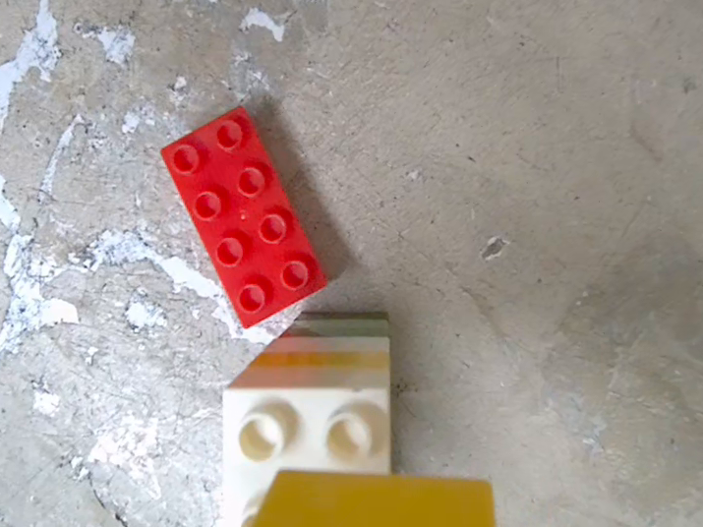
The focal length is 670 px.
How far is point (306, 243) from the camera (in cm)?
22.3
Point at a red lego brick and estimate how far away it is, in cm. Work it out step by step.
Position in the image: (219, 161)
Endpoints: (201, 128), (286, 306)
Size in the image = √((286 − 201)² + (306 − 128)²) = 197 px
Actual size ≈ 6.3 cm
Distance = focal length × actual size / size in the image = 670 × 6.3 / 197 = 21.4 cm
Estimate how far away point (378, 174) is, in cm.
24.0
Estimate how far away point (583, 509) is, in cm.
23.8
